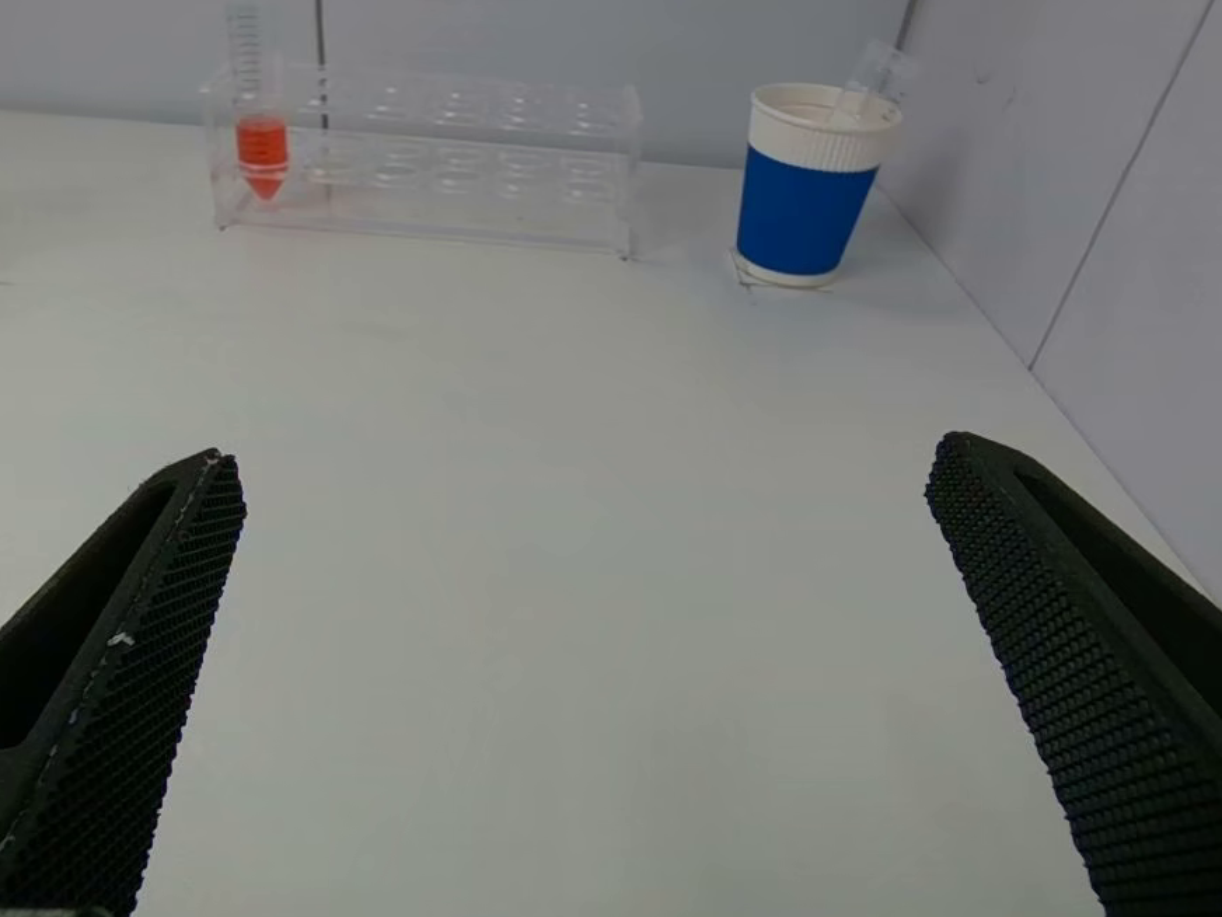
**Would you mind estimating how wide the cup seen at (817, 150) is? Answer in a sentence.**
To fit around the cup seen at (817, 150), the fingers should spread 0.063 metres.

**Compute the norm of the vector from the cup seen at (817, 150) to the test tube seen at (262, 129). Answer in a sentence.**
From the cup seen at (817, 150) to the test tube seen at (262, 129) it is 0.294 metres.

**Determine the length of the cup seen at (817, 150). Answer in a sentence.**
At its longest, the cup seen at (817, 150) measures roughly 0.110 metres.

